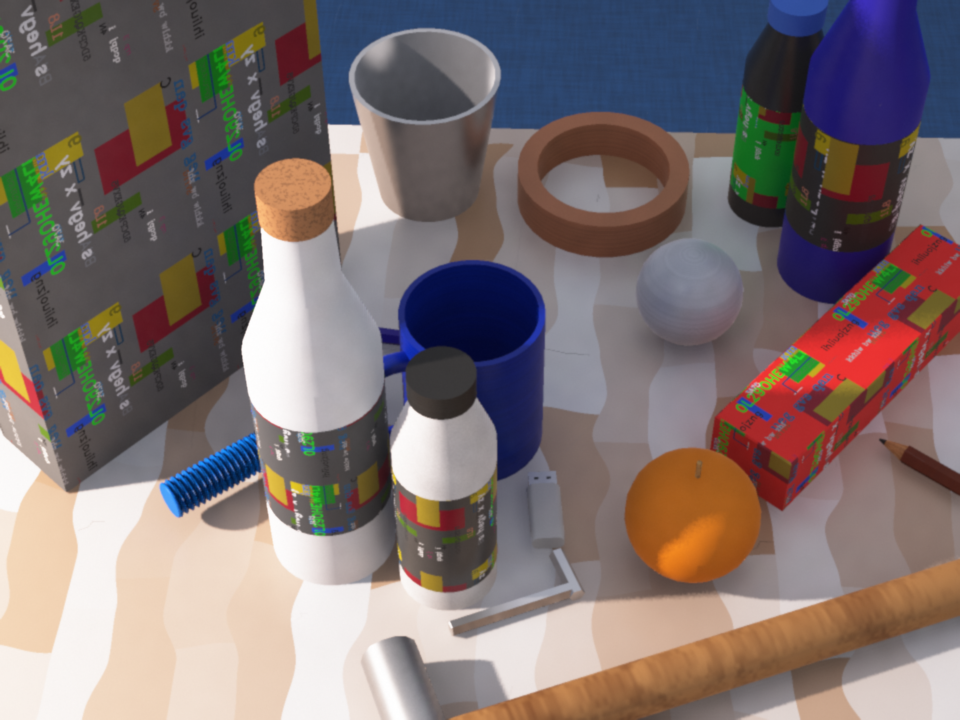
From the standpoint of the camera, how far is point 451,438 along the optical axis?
73.5 cm

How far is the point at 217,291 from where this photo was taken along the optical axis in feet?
2.857

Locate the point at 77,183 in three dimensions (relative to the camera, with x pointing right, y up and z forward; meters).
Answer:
(-0.176, 0.077, 0.757)

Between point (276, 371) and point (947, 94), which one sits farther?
point (947, 94)

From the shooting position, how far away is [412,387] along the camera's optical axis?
0.722m

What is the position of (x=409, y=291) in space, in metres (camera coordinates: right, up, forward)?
(-0.034, 0.033, 0.835)

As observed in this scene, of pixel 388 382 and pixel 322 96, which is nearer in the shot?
pixel 322 96

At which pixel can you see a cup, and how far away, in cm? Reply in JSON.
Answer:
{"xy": [426, 89], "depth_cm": 100.3}

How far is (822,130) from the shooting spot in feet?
2.858

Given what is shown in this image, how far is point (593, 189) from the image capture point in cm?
101.4

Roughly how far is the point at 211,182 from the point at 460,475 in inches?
7.73

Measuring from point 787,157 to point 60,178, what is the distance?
0.407 metres

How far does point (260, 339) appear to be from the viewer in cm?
72.3

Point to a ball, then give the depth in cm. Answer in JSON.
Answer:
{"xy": [689, 291], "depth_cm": 88.9}

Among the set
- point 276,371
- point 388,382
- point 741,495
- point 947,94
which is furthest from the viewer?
point 947,94

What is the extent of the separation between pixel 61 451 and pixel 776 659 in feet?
1.169

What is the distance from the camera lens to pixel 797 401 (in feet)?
2.799

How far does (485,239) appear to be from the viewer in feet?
3.235

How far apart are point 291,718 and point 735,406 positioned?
26.2 cm
